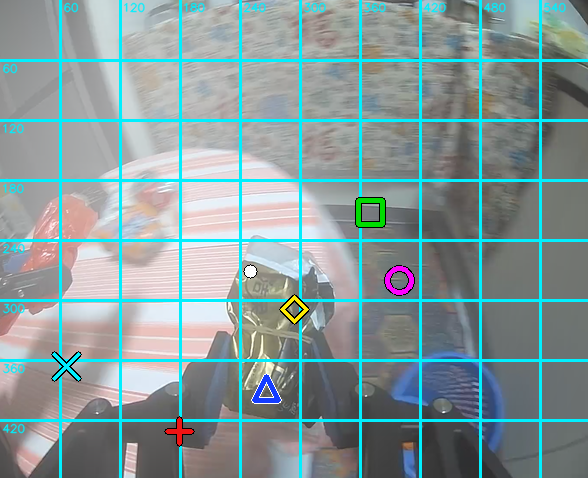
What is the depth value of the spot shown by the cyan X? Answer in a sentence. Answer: The camera is 8.3 inches from the spot shown by the cyan X.
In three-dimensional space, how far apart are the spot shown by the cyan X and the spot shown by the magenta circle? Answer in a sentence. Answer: It's about 37.4 inches.
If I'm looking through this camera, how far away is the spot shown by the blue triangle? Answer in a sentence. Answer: Its depth is about 3.6 inches.
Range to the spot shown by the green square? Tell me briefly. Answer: Roughly 41.8 inches from the viewpoint.
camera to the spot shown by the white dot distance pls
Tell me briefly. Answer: Roughly 4.9 inches.
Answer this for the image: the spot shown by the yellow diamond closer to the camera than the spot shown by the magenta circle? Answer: Yes
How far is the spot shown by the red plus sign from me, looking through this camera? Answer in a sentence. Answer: Its depth is about 2.1 inches.
